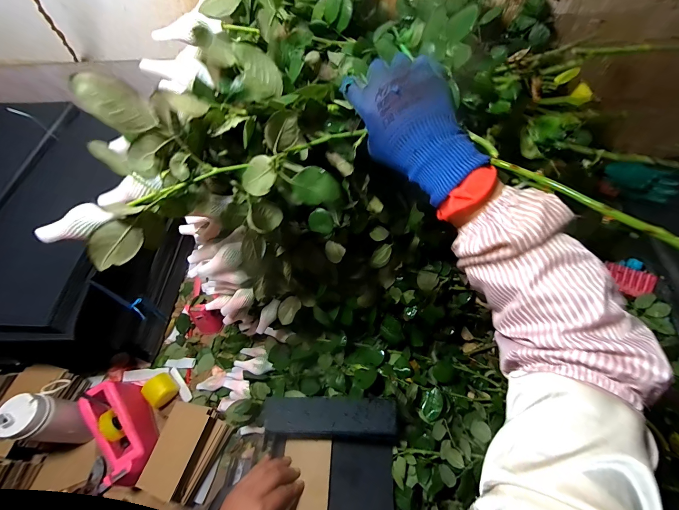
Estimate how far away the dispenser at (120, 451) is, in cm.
62.4
